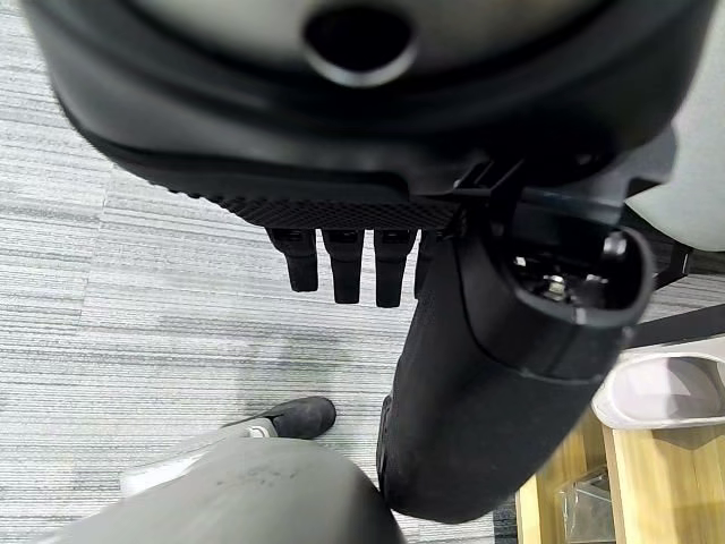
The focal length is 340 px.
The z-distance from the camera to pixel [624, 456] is 37 cm.
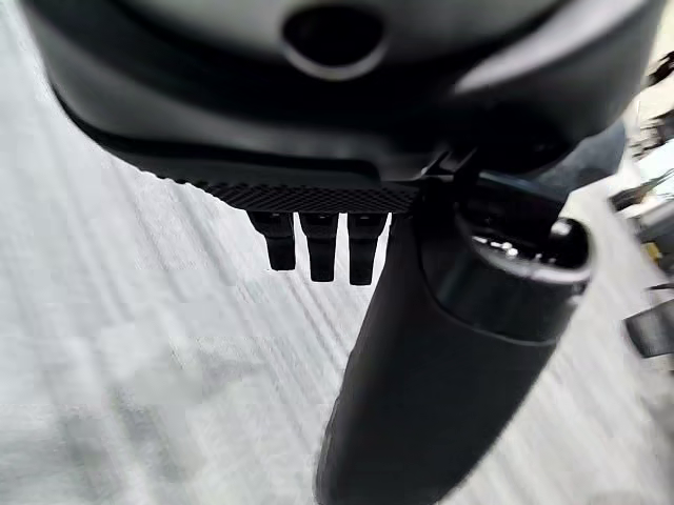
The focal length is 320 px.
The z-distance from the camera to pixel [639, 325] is 119 cm.
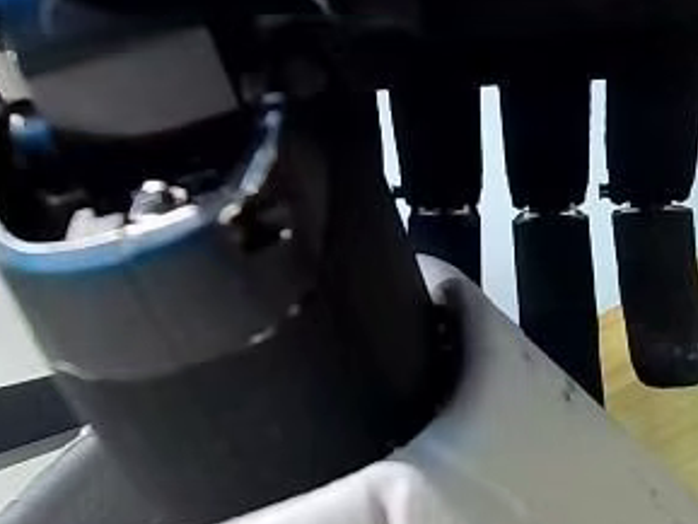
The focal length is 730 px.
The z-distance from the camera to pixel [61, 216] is 7 cm.
